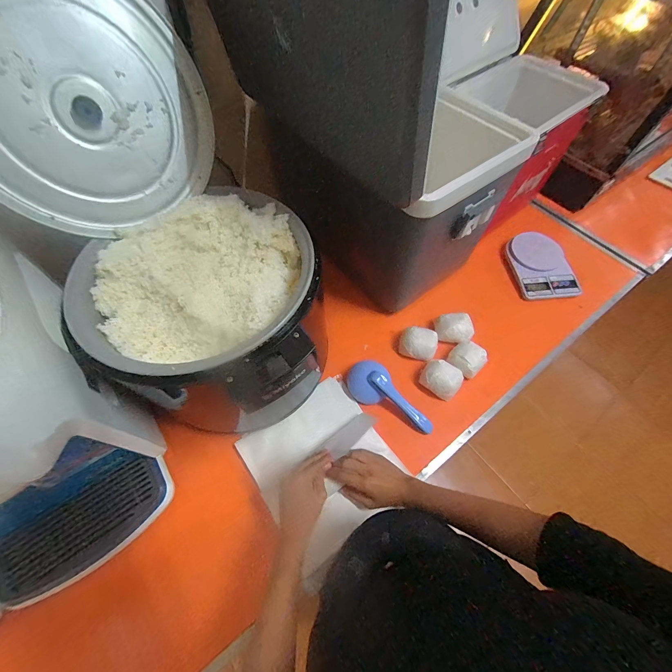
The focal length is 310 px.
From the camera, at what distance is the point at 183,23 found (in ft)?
1.505

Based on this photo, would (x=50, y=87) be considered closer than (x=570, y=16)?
Yes

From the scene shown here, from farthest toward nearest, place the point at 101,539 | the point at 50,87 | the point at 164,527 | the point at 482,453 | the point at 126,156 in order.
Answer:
the point at 482,453 > the point at 164,527 > the point at 101,539 > the point at 126,156 > the point at 50,87

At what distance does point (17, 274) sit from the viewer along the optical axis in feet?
1.381

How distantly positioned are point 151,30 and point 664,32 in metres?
1.114

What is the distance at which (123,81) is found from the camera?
43.3cm

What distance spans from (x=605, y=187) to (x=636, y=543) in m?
1.507

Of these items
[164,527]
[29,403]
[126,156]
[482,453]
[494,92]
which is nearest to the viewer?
[29,403]

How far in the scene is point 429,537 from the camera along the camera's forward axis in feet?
1.485

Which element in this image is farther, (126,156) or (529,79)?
(529,79)

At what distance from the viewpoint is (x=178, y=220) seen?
1.599 ft

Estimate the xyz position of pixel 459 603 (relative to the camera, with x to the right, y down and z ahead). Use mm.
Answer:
(173, 376, 430)

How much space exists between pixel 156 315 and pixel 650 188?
1577mm

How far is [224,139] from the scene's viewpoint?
2.446 feet

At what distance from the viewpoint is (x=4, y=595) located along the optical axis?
0.466 meters

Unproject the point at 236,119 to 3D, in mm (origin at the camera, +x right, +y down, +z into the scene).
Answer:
(-236, -513, 727)

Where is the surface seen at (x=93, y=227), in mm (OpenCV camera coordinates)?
(-377, -170, 478)

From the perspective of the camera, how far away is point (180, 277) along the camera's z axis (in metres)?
0.468

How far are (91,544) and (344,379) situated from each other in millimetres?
525

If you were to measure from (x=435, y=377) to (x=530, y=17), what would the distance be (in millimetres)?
1066

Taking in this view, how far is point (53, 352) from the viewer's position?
14.92 inches

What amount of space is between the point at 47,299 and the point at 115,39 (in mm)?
377
